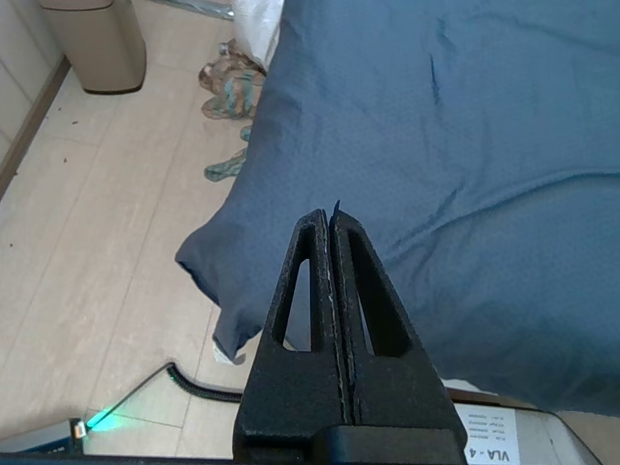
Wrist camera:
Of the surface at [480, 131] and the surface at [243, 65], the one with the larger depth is the surface at [243, 65].
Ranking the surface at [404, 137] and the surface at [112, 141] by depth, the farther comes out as the surface at [112, 141].
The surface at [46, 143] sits forty-four inches from the camera.
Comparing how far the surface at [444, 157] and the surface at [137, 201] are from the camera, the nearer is the surface at [444, 157].
